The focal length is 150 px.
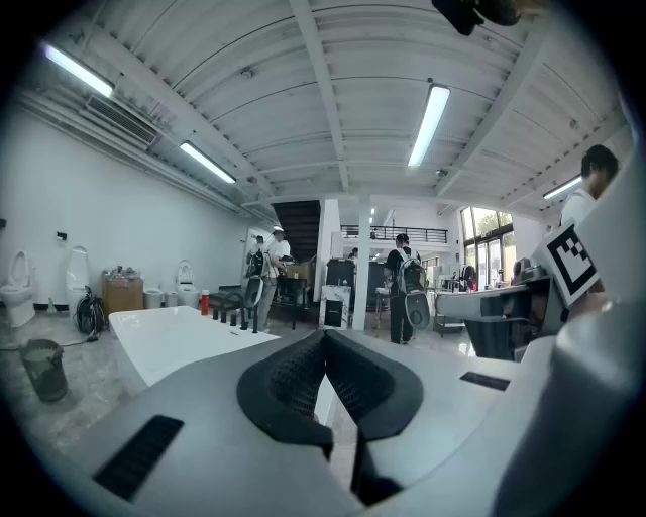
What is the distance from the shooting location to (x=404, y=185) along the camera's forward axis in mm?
3666

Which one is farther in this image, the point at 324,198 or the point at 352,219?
the point at 352,219

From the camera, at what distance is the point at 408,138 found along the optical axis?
7.139 ft

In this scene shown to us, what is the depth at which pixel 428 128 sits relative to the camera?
4.984 ft

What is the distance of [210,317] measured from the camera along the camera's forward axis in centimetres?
134.4

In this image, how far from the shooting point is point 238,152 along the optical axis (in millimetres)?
2745

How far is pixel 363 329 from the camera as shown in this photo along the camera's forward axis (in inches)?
132.91

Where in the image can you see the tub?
[171, 336]

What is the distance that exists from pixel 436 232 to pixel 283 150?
10.15 meters

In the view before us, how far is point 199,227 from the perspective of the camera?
12.733 feet

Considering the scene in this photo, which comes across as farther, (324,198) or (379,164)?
(324,198)

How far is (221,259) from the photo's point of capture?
4.83 meters

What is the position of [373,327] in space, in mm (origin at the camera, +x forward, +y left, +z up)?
(3510, -1253, -1882)

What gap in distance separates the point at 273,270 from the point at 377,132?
3140 mm

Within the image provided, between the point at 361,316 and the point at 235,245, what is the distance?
201.01 inches

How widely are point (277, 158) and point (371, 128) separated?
207.8 centimetres

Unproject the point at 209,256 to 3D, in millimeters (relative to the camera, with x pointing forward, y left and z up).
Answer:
(4319, 3720, -146)

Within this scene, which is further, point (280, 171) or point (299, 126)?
point (280, 171)
